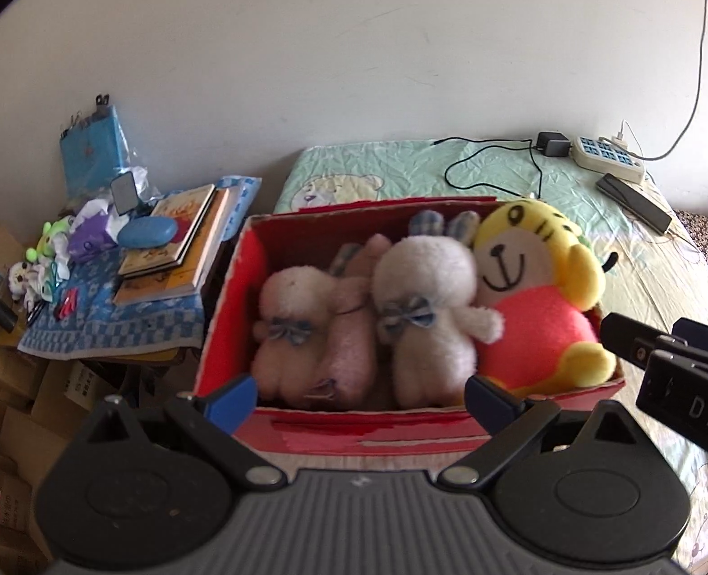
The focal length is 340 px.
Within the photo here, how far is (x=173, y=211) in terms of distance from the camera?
1.838 feet

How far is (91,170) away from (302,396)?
0.797 m

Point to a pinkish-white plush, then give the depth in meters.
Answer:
(290,330), 0.267 meters

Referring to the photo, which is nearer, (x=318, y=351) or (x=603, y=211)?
(x=318, y=351)

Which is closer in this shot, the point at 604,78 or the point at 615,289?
the point at 615,289

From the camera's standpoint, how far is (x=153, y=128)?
2.029ft

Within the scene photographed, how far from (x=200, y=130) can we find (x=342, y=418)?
70.7 centimetres

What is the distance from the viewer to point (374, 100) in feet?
1.907

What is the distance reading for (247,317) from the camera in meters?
0.291

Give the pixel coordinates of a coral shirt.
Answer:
(534, 308)

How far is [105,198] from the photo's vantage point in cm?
59.6

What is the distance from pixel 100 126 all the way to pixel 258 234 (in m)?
0.647

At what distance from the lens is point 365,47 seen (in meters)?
0.498

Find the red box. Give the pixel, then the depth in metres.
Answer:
(443, 429), 0.189 metres

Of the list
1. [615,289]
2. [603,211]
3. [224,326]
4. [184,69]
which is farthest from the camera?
[184,69]

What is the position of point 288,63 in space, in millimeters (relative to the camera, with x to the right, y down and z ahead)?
(-127, -427, 527)

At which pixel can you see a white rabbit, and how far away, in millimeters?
(425,312), 217 millimeters

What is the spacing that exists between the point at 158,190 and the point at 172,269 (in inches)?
16.63

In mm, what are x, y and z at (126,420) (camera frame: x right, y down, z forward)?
(-63, 36, 71)

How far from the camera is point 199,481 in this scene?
0.173 feet

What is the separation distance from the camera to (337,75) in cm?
54.6
